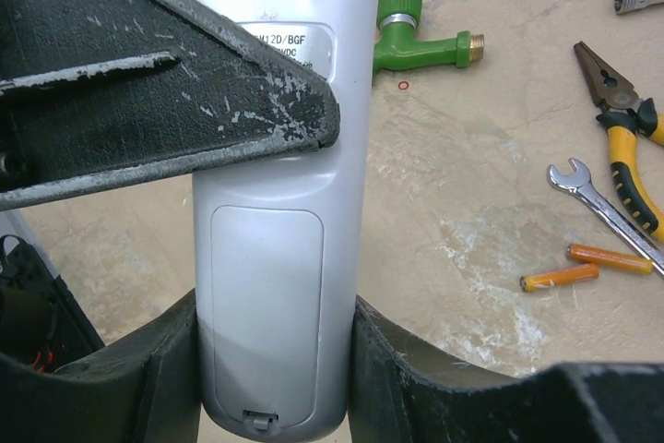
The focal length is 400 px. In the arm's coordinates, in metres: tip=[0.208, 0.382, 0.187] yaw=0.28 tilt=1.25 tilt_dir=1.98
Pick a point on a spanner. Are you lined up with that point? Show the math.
Spanner: pixel (573, 184)
Where the gripper would land if it went straight down: (275, 297)
Offset right in the picture: about 0.162 m
Offset up in the picture: about 0.103 m
Picture right, in the arm's axes = (cos(yaw), sin(yaw)) = (cos(0.28), sin(0.28)) = (0.961, 0.276)
Picture up, in the arm's axes = (-sin(yaw), cos(yaw)) = (-0.276, 0.961)
Move = offset right * picture right + offset up * picture up = 0.162 * (0.961, 0.276) + 0.103 * (-0.276, 0.961) = (0.127, 0.144) m
New position = tip + move = (0.208, 0.382) + (0.127, 0.144) = (0.335, 0.526) m
Length of the move = sqrt(0.127^2 + 0.144^2) = 0.192 m
Lined up (within 0.02 m)? 0.192 >= 0.02, so no
